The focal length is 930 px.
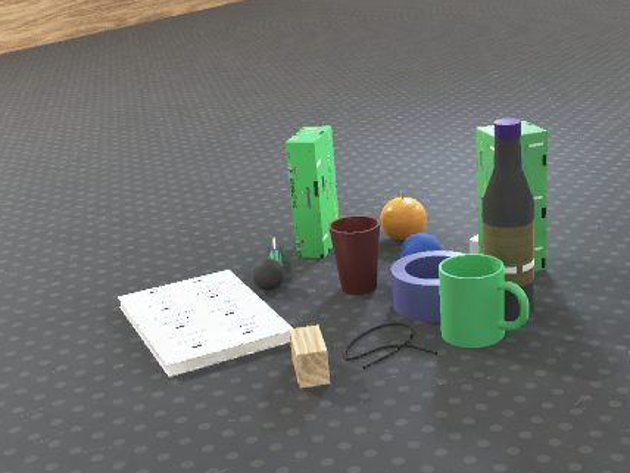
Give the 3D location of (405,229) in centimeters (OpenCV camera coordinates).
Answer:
(13.0, -1.1, 133.8)

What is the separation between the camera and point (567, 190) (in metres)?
1.521

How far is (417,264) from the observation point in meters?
1.175

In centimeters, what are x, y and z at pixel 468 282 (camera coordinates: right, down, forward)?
(16.8, 5.0, 101.0)

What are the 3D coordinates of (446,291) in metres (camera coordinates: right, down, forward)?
(0.147, 0.061, 1.031)

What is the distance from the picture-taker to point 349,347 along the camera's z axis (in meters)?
1.062

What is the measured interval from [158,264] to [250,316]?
28.2cm

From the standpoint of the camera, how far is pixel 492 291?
1.018 meters

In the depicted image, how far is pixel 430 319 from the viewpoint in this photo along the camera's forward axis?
1107mm

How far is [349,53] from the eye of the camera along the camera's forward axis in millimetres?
2934

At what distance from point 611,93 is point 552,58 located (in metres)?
0.491

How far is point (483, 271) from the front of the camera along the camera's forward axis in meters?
1.074

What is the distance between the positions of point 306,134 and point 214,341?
0.367 metres

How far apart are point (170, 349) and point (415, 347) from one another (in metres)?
0.279

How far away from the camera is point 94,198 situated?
1.705 metres

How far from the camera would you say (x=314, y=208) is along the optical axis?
1.309m
